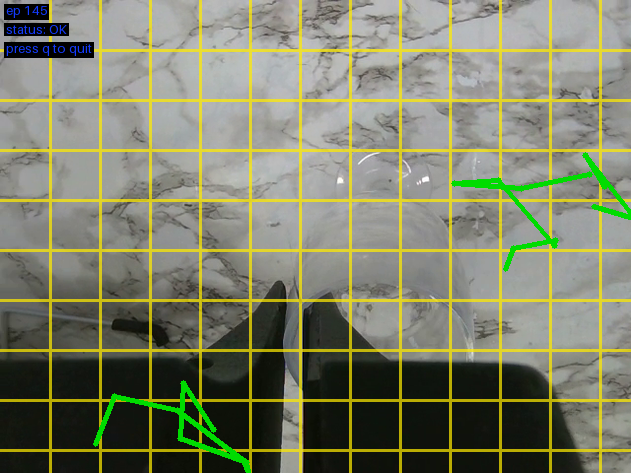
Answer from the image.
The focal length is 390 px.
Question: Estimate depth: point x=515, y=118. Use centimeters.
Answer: 28.3cm.

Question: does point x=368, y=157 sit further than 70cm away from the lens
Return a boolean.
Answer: False

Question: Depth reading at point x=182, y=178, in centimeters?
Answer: 31.0cm.

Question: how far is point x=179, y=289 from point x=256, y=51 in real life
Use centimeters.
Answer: 20.1cm.

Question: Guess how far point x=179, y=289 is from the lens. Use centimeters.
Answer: 33.0cm.

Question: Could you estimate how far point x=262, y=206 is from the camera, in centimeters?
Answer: 31.0cm.

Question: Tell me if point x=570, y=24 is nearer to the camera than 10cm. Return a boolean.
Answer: False

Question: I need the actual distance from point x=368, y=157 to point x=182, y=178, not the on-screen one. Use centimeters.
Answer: 14.8cm.

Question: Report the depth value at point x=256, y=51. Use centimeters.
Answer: 28.6cm.

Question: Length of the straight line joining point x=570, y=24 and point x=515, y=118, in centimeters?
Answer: 7.1cm.

